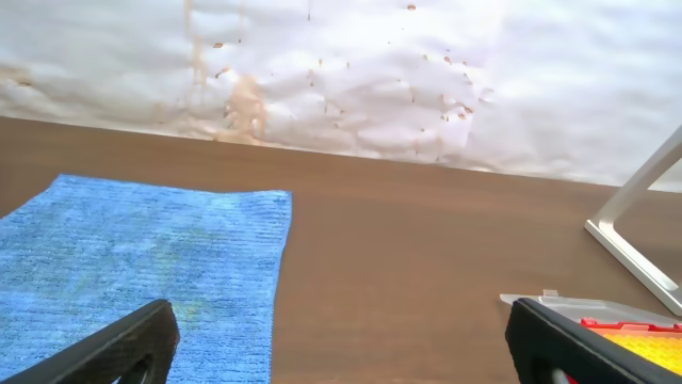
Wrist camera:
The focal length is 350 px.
Query: If I wanted my jaws lined up with the cloth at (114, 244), how far would I slide sideways?
A. left 239 mm
B. right 239 mm
Result: A
Query: What's the forward offset of the cloth from the fingertips along the tool axis?
A. 204 mm
B. 441 mm
C. 954 mm
Result: A
